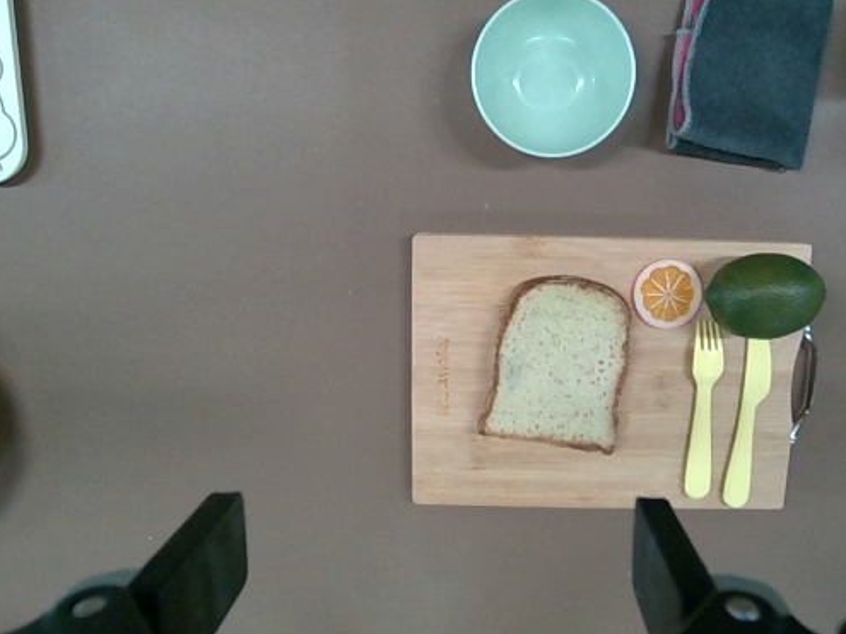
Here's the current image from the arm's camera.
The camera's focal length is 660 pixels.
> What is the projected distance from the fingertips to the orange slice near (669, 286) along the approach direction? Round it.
38 centimeters forward.
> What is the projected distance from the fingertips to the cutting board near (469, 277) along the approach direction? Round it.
38 centimeters forward.
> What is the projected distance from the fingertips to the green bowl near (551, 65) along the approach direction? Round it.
38 centimeters forward.
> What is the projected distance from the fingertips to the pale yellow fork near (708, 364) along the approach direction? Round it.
38 centimeters forward.
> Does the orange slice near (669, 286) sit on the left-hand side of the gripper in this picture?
no
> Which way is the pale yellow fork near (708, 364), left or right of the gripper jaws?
Right for the pale yellow fork near (708, 364).
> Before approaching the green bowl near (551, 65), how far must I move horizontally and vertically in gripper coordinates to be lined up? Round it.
In the gripper's own frame, pointing the fingers straight at the green bowl near (551, 65) calls for a shift of 6 centimeters right and 18 centimeters up.
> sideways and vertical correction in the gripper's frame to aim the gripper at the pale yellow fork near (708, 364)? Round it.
It's 20 centimeters right and 6 centimeters down in the gripper's frame.
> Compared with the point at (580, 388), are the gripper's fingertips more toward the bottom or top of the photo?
The gripper's fingertips are nearer the bottom of the photo than the point at (580, 388).
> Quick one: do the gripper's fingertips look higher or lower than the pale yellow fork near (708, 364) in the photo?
In the photo, the gripper's fingertips appear lower than the pale yellow fork near (708, 364).
